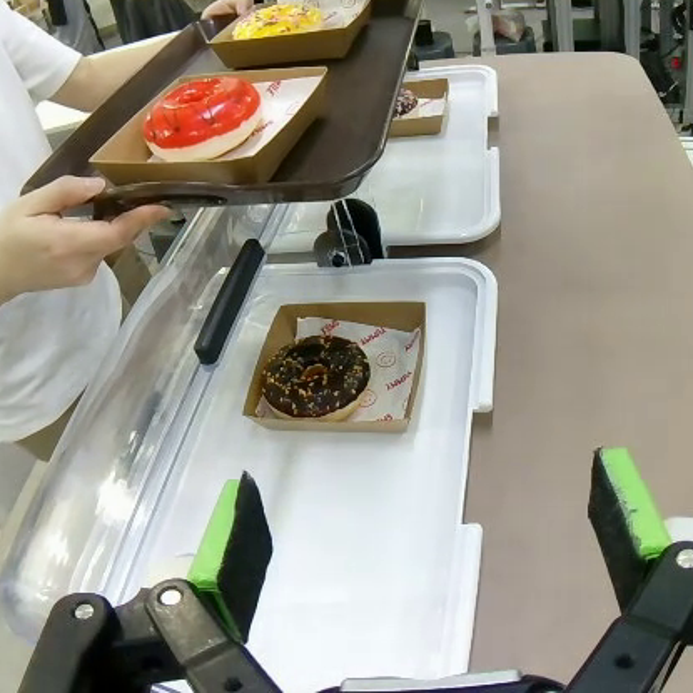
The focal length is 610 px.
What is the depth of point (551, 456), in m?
0.447
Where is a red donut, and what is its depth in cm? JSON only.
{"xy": [204, 117], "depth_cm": 41.0}
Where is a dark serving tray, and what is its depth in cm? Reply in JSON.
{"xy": [349, 124], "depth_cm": 44.9}
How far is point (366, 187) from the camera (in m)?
0.743
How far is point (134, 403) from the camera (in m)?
0.333
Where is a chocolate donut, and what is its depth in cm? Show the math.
Position in the image: (316, 379)
Edge pixels: (262, 374), (367, 381)
Span in the image = √((367 - 262)² + (381 - 374)²) = 105 px
Physical span ≈ 9.1 cm
Depth = focal length · physical span / span in the image = 610 · 9.1 / 105 = 52.9 cm
